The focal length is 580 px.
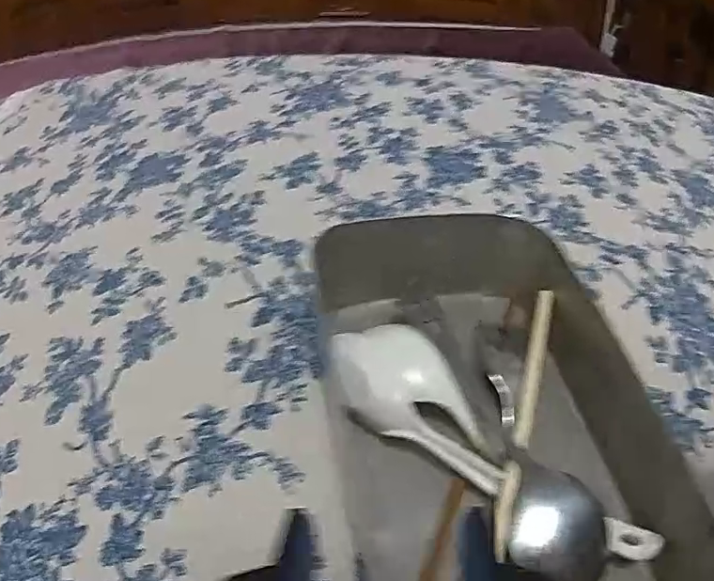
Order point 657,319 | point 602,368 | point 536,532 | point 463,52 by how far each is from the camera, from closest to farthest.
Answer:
point 536,532
point 602,368
point 657,319
point 463,52

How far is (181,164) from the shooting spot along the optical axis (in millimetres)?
434

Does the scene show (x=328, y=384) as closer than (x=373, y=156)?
Yes

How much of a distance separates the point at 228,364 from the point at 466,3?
1164 mm

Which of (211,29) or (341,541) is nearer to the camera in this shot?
(341,541)

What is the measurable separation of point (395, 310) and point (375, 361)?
6.4 cm

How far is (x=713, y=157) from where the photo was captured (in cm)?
51.7

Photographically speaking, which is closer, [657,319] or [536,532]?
[536,532]

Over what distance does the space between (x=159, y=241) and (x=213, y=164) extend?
0.103 m

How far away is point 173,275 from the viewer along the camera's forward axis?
1.090 ft

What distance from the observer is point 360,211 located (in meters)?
0.385

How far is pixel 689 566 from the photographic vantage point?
0.563 ft

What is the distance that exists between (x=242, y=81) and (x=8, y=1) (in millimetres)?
989

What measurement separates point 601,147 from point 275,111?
30.0 centimetres

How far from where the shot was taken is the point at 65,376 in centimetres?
27.4

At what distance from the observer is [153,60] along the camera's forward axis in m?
0.974

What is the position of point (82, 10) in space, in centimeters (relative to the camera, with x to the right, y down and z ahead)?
(-62.4, -66.0, 110.7)

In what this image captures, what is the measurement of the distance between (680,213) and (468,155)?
18.1cm

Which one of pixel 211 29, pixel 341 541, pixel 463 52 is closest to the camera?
pixel 341 541

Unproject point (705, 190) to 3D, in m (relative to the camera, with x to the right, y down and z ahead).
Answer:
(0.312, -0.103, 0.454)

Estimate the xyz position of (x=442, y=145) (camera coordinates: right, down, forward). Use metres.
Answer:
(0.068, -0.121, 0.466)

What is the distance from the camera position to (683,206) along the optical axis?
0.427 m

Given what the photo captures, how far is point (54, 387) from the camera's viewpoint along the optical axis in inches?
10.51
